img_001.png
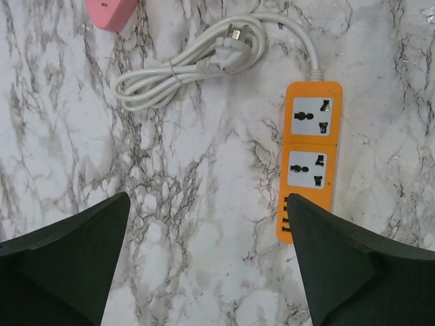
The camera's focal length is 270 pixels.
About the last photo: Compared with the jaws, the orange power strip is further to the right in the image.
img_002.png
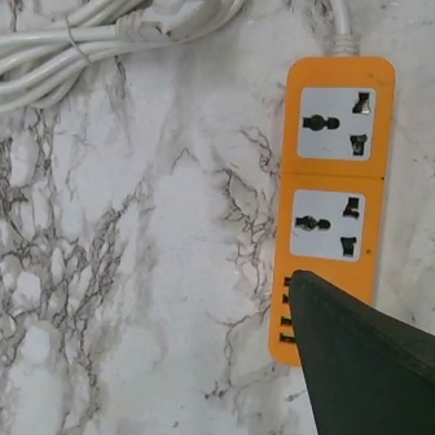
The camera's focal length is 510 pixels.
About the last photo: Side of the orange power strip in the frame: right.
